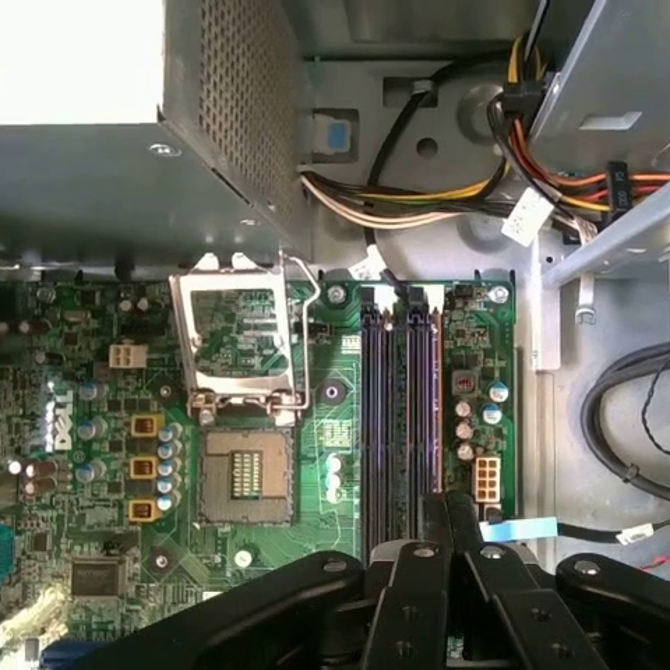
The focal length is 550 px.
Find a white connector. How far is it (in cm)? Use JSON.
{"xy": [487, 482], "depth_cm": 23.4}
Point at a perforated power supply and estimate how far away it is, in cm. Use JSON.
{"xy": [228, 98], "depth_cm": 14.4}
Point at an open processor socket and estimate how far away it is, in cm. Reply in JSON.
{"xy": [243, 482], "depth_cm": 24.3}
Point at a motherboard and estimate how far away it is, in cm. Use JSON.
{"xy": [88, 462], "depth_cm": 24.5}
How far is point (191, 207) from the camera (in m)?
0.164
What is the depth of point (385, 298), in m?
0.229
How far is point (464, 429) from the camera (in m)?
0.231
